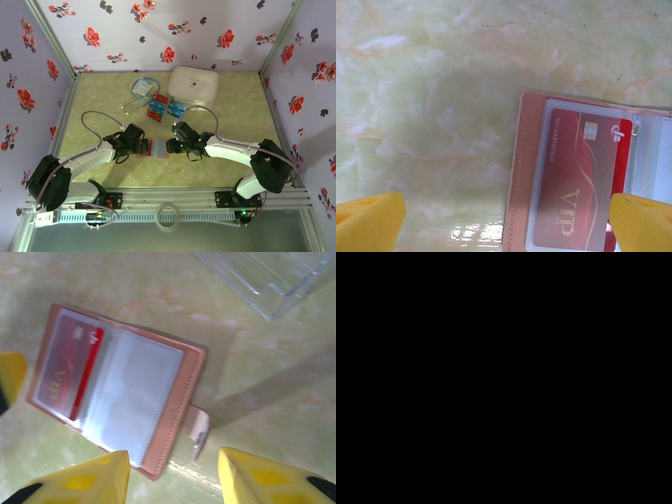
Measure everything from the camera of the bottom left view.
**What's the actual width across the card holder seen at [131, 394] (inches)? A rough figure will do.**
~4 in.

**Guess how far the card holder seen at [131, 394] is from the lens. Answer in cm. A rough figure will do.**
~16 cm.

